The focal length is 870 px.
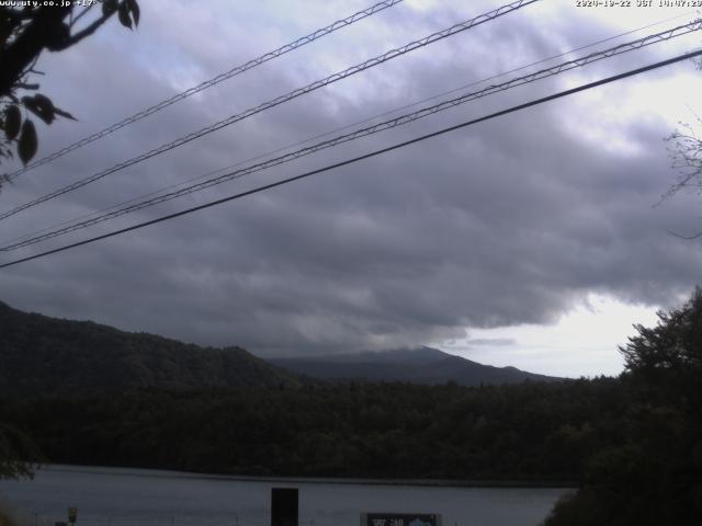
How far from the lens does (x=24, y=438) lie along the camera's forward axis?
20734mm

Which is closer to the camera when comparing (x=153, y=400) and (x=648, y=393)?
(x=648, y=393)

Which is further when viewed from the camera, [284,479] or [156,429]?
[156,429]

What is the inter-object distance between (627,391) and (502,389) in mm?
25540

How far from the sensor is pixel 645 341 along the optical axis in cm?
2519

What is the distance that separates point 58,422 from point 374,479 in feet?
81.7

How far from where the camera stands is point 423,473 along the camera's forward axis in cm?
4934

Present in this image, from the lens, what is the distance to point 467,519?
102 ft

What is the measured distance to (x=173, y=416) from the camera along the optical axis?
2418 inches

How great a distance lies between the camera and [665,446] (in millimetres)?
22625

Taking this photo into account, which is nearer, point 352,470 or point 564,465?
point 564,465

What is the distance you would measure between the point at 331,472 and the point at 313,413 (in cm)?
688

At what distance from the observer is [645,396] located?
83.6 ft

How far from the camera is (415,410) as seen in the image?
56.9 meters

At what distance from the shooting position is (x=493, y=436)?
156ft

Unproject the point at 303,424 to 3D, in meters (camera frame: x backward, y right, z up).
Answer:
(-56.38, -3.10, -10.50)

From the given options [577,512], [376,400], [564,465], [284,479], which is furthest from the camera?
[376,400]

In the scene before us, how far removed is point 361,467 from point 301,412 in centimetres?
753

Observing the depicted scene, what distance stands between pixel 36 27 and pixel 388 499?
37.3 m

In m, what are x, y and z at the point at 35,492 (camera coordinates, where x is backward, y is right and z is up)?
(-44.81, -16.27, -11.86)

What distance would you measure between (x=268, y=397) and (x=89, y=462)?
44.5ft

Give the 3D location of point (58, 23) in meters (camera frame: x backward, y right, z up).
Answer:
(-3.65, -1.23, 1.01)

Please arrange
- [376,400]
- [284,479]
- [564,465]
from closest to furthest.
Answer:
[564,465], [284,479], [376,400]
